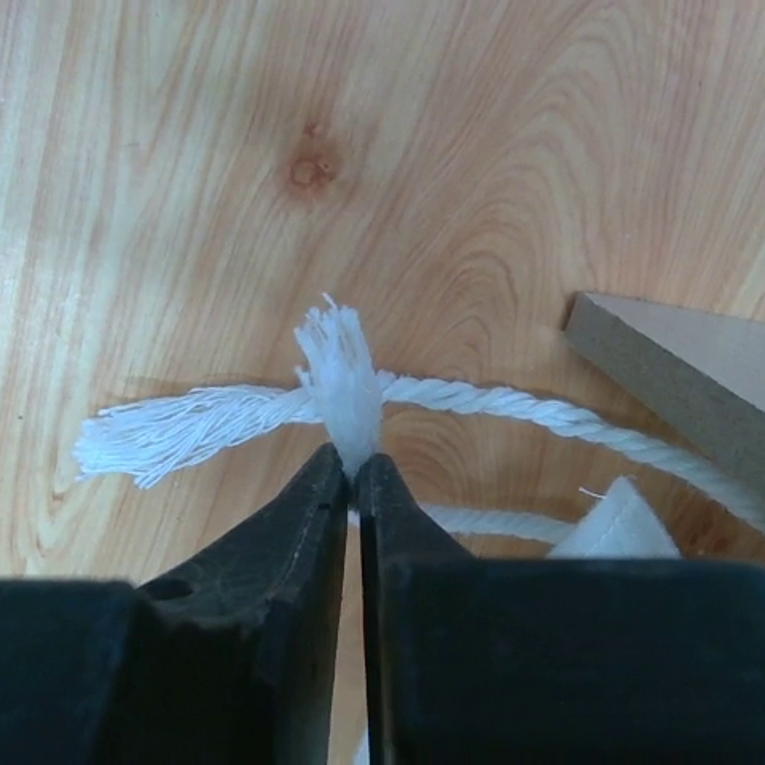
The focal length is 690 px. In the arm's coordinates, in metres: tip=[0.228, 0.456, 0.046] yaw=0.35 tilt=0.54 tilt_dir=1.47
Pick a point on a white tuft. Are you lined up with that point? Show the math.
White tuft: at (346, 410)
Where the gripper would land: (332, 412)
Gap right in the image ≈ -0.002 m
Gap up in the image ≈ 0.012 m
Image right, in the arm's axes = (cos(yaw), sin(yaw)) = (cos(0.35), sin(0.35)) = (0.939, 0.343)
Image up, in the arm's axes = (-sin(yaw), cos(yaw)) = (-0.343, 0.939)
Move = gap right * image right + gap up * image up = -0.002 * (0.939, 0.343) + 0.012 * (-0.343, 0.939) = (-0.006, 0.011) m
New position = tip + move = (0.228, 0.456) + (-0.006, 0.011) = (0.222, 0.467) m
Length of the move = sqrt((-0.006)^2 + 0.011^2) = 0.013 m
Lined up (within 0.02 m)? 0.013 < 0.02, so yes
